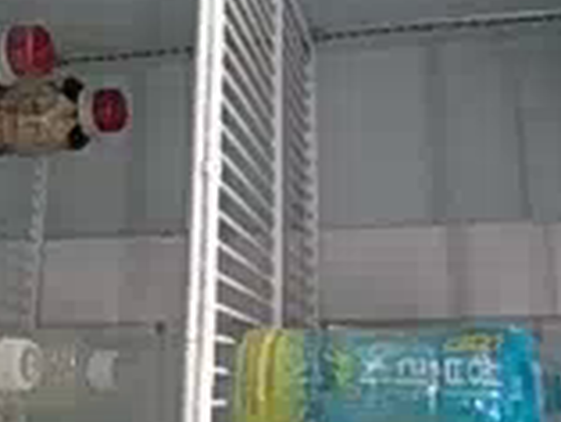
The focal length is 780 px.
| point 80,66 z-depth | 83 cm |
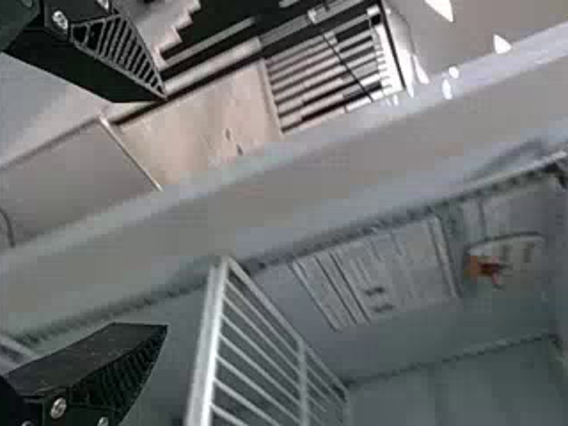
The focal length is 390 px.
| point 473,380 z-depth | 49 cm |
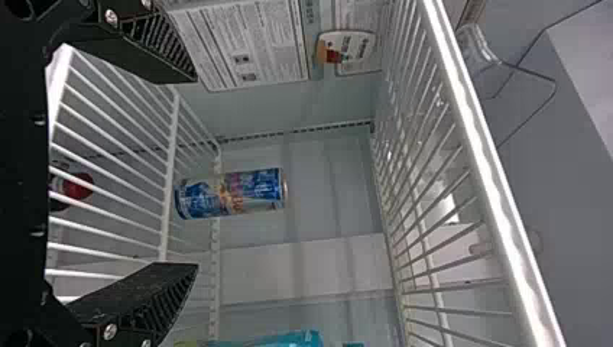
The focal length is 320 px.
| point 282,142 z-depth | 58 cm |
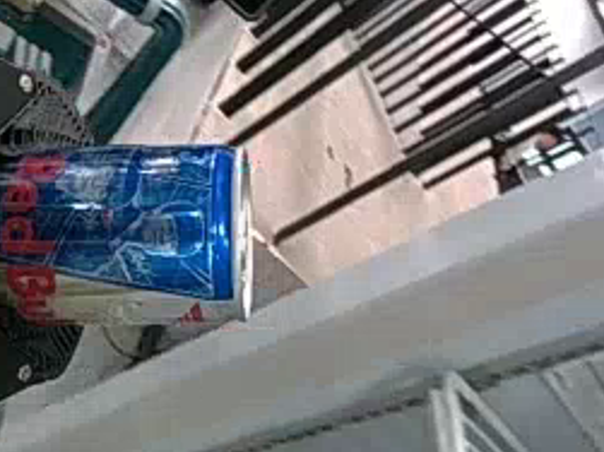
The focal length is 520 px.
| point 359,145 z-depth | 246 cm |
